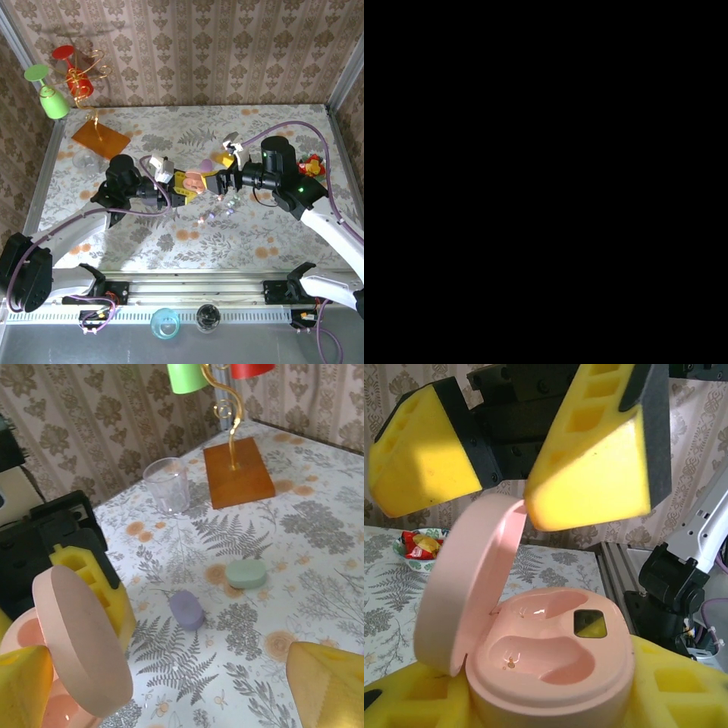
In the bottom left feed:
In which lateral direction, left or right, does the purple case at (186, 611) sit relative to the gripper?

Right.

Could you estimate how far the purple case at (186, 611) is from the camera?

41.8 cm.

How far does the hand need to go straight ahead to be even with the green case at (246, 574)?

30.3 cm.

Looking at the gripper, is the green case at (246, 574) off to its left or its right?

Right.

